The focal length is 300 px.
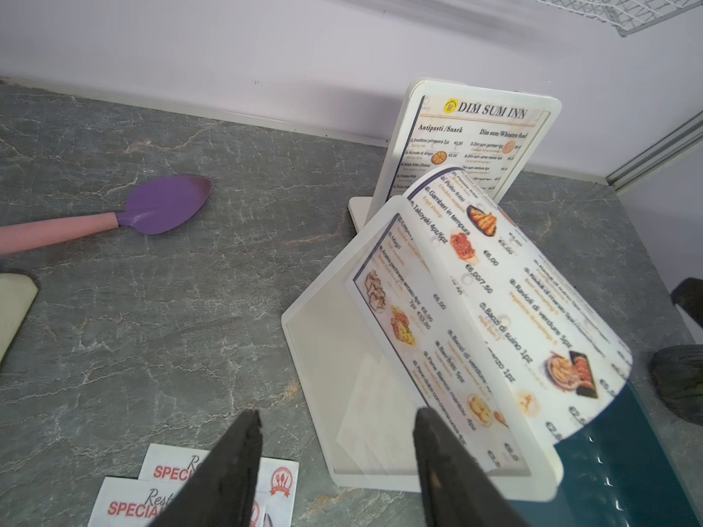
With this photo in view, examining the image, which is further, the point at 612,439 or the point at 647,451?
the point at 612,439

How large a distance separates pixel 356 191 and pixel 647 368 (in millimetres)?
526

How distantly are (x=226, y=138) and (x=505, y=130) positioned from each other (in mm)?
369

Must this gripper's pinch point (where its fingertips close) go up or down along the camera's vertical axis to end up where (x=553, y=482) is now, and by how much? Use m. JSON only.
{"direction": "down", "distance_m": 0.048}

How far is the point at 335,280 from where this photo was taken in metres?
0.25

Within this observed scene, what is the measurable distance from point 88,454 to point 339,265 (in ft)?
0.90

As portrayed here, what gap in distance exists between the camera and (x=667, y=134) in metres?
0.64

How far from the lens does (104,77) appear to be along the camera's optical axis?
40.4 cm

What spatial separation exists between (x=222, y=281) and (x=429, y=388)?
26.0 cm

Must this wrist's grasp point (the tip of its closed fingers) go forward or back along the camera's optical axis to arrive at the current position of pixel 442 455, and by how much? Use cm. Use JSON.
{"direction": "back", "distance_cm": 2.0}

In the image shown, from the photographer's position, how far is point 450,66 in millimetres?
463

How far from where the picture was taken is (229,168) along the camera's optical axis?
1.351 feet

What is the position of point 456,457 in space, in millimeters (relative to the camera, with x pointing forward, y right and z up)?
(74, 25, -44)

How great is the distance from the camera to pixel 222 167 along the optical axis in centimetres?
41.0

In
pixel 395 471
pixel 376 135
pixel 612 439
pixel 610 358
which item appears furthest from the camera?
pixel 376 135

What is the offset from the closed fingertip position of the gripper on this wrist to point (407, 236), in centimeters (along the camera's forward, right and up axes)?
(9.2, 4.1, 6.5)

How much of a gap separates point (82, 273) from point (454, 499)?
1.291ft

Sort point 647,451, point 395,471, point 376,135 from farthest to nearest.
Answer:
point 376,135 → point 647,451 → point 395,471

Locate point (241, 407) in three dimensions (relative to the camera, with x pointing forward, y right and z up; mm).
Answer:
(299, -114, -138)

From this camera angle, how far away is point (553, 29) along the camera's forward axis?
17.35 inches

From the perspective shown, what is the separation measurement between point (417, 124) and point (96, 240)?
0.37 metres

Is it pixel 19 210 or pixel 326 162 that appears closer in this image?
pixel 19 210

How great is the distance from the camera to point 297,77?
0.44 metres

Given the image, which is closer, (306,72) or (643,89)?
(306,72)

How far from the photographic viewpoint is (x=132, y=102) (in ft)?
1.35

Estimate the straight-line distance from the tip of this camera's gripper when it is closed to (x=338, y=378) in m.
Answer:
0.18

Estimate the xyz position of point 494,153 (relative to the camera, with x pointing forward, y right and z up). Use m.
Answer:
(0.327, 0.152, 0.110)
